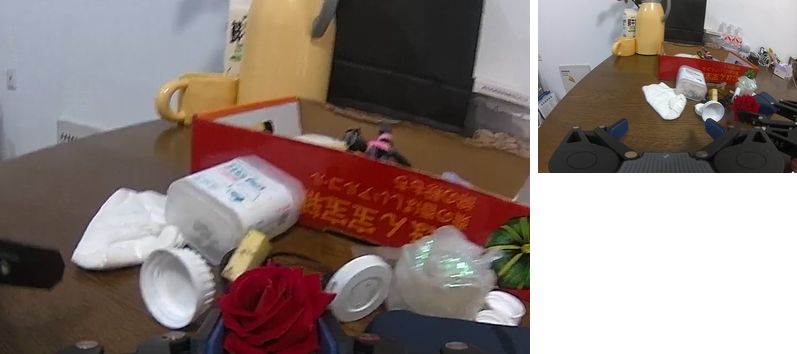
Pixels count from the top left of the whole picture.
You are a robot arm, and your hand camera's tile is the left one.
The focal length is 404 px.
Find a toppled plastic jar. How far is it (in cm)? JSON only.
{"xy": [233, 207], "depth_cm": 24.9}
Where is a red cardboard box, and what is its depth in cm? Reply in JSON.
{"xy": [406, 207], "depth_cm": 27.8}
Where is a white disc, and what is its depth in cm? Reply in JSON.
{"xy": [361, 280], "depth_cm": 20.8}
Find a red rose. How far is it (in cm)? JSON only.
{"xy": [269, 309], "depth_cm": 12.9}
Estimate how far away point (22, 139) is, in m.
1.389
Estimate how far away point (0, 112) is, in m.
1.431
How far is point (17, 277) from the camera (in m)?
0.136
